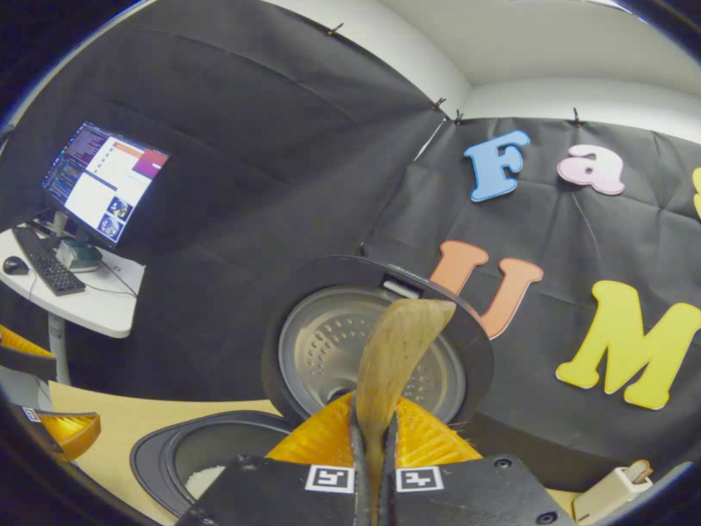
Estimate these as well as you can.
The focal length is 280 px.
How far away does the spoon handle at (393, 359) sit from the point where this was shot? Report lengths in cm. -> I'd say 10.2cm.
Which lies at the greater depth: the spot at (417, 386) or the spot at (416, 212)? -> The spot at (416, 212).
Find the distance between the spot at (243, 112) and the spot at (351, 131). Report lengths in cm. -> approx 45.5cm
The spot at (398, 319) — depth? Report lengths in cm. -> Estimated at 10.4cm.
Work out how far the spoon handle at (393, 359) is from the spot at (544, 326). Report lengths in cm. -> About 66.7cm apart.
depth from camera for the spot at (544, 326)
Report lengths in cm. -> Around 55.4cm.
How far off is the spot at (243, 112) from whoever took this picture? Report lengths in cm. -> Roughly 76.0cm.
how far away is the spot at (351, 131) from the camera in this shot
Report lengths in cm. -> Roughly 101.7cm from the viewpoint.
